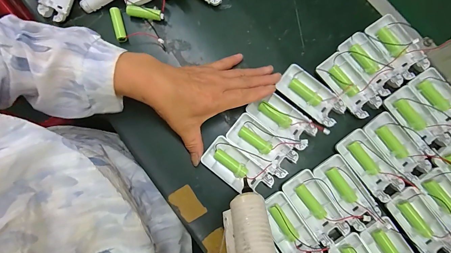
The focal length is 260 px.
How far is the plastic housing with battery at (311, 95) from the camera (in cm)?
35.7
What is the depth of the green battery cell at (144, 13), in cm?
37.6
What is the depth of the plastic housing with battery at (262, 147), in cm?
34.9
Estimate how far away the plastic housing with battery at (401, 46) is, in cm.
36.4
